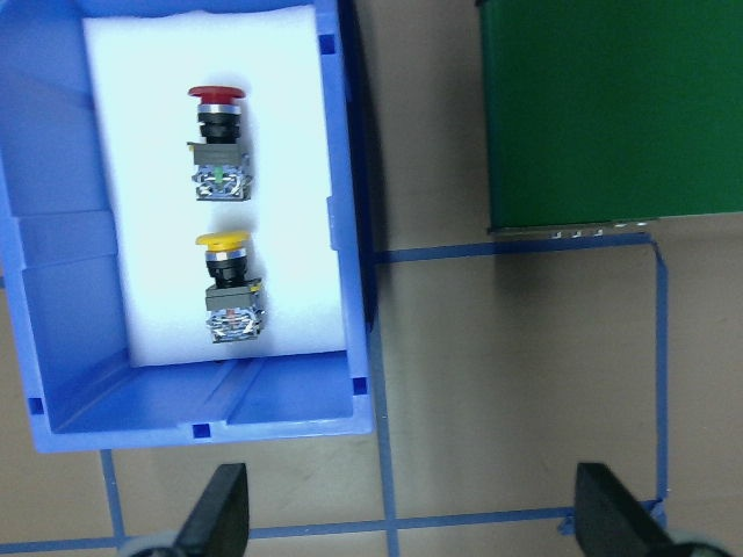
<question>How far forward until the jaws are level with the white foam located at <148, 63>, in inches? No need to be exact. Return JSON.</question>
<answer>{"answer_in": 10}</answer>
